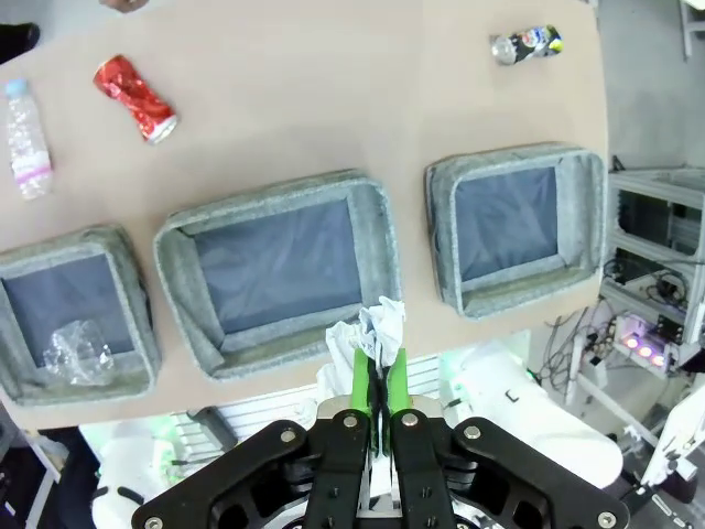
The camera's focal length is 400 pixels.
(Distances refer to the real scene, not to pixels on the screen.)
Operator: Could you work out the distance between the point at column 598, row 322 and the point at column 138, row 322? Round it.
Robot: 2.34 meters
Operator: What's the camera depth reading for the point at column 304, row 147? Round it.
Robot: 0.51 meters
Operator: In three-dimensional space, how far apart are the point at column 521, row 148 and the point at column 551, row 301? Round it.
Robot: 0.30 meters
